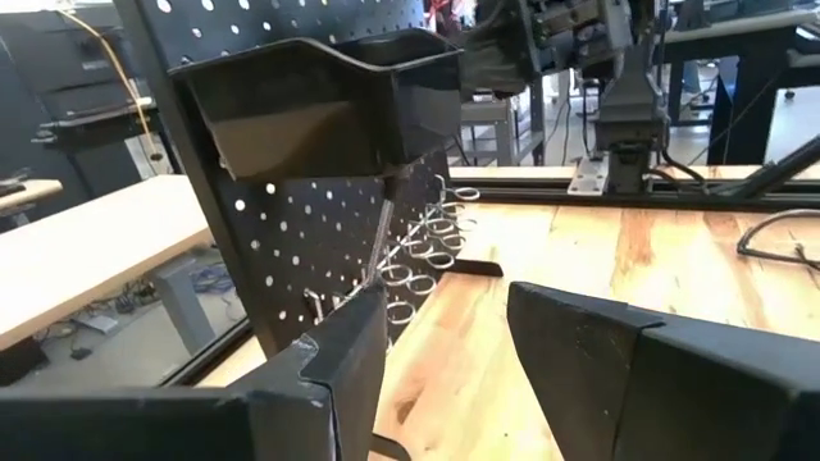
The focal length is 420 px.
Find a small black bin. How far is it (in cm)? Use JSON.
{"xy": [320, 110], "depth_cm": 15.3}
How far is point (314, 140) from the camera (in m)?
0.162
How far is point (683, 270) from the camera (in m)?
0.461
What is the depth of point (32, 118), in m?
2.317
